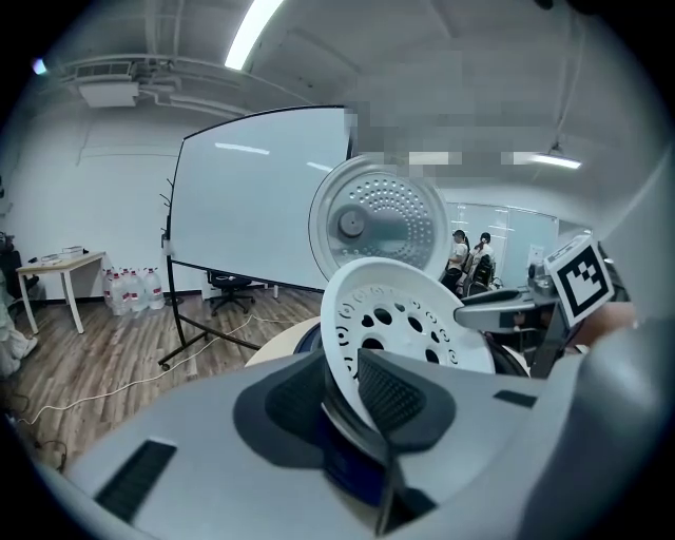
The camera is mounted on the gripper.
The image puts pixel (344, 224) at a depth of 0.24 m.
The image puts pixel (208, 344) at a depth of 1.21 m.
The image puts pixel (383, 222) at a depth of 0.26 m.
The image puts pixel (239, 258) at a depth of 0.74 m.
